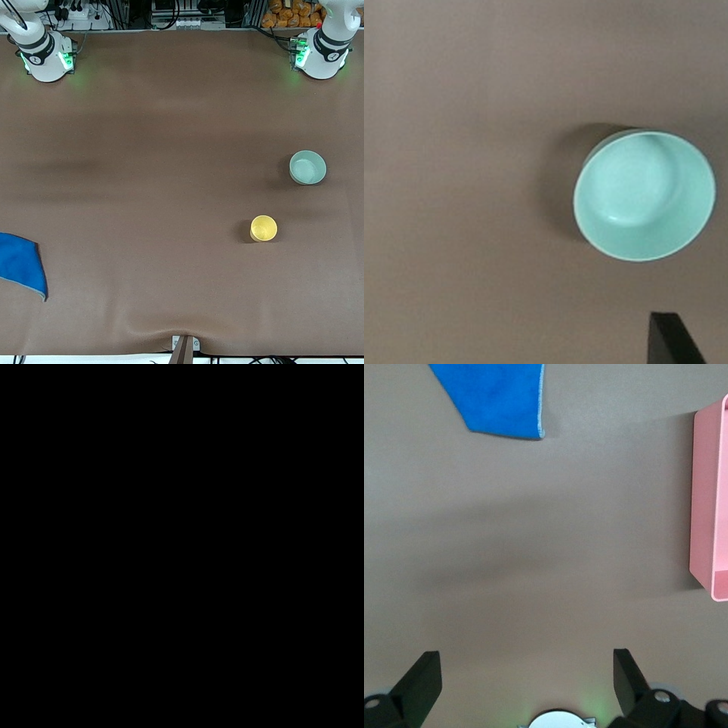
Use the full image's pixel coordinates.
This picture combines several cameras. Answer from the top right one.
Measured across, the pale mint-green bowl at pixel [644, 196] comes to 120 mm.
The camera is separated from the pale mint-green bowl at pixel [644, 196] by 527 mm.
